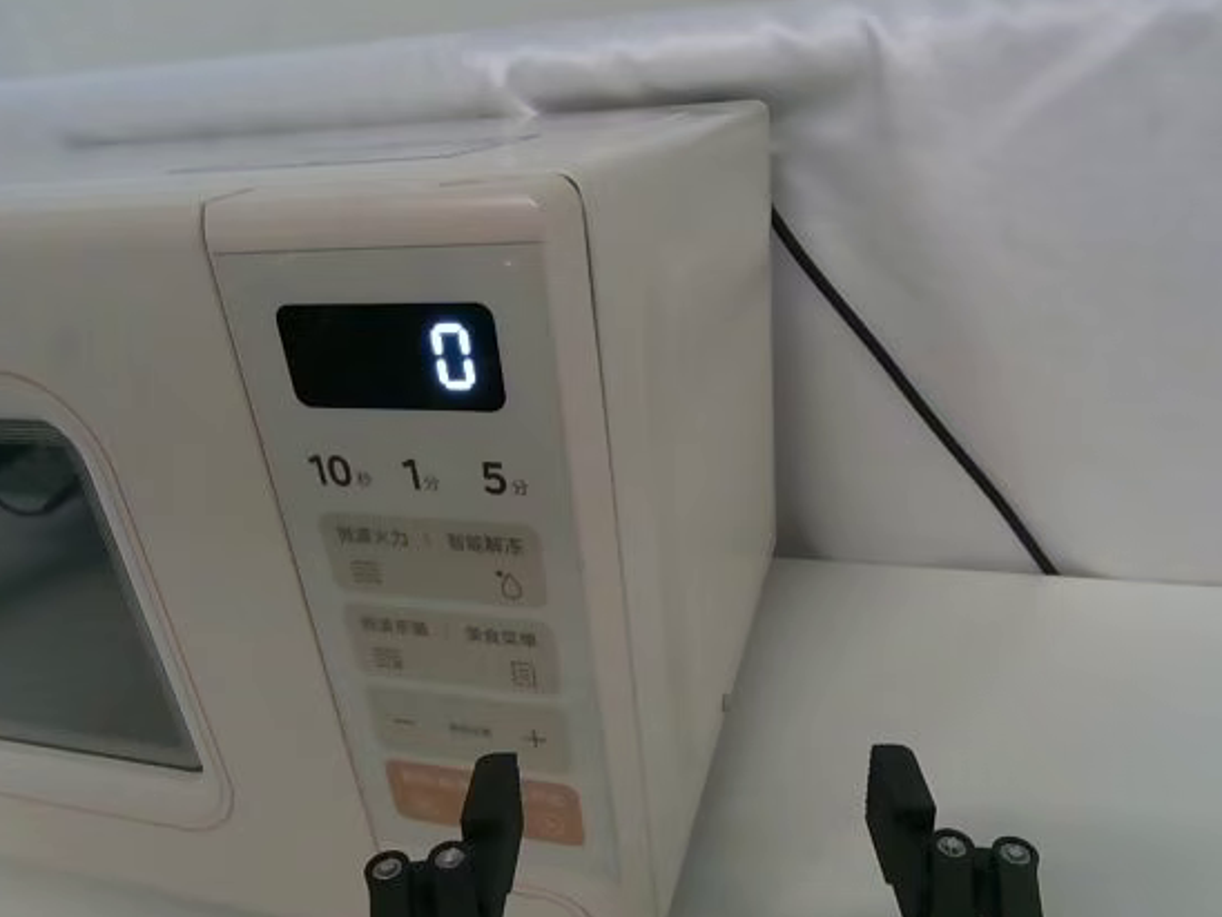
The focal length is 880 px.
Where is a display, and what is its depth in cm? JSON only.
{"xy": [353, 355], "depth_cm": 19.0}
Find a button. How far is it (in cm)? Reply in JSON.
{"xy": [393, 556], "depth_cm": 21.3}
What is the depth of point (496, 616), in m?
0.212
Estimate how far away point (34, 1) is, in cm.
60.2
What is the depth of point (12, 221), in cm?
20.1
